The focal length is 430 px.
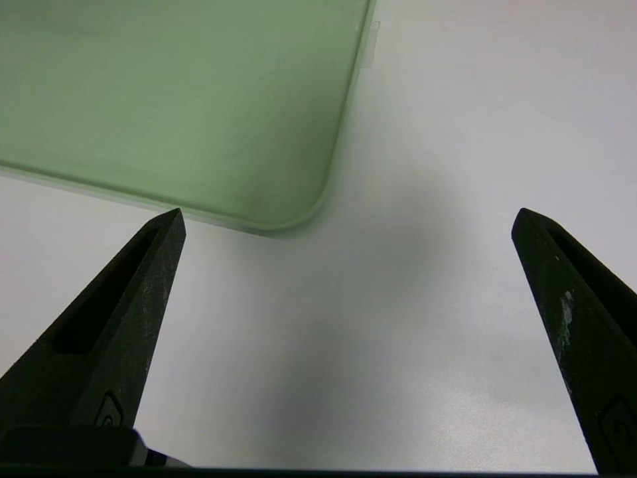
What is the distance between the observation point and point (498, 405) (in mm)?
221

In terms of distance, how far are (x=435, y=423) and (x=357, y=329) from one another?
6.2cm

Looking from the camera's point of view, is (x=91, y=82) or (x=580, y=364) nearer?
(x=580, y=364)

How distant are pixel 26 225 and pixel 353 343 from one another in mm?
235

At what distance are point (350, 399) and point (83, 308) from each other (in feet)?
0.601

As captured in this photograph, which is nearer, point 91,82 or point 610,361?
point 610,361

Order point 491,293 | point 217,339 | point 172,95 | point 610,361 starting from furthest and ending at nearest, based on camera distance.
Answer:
point 172,95, point 217,339, point 491,293, point 610,361

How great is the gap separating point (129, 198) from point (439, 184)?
19.3 cm

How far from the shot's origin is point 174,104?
0.278 metres

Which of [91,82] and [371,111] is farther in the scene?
[91,82]

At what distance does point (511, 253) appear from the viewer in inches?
9.06

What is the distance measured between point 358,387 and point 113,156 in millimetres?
213

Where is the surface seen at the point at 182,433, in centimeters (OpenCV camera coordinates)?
(-8.0, 11.4, 24.9)

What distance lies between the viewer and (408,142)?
0.816ft

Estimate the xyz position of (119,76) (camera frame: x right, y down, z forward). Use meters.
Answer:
(-0.136, -0.111, 0.289)

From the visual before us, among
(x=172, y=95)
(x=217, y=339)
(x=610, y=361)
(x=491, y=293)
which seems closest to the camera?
(x=610, y=361)

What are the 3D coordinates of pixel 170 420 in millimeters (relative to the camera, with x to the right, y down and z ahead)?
(-88, 108, 252)

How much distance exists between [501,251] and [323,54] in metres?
0.156

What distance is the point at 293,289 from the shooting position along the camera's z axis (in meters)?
0.249

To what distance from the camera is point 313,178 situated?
0.834 feet

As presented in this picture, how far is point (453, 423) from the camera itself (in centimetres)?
22.4

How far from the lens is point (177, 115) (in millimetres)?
277

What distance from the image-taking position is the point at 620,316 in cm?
8.1
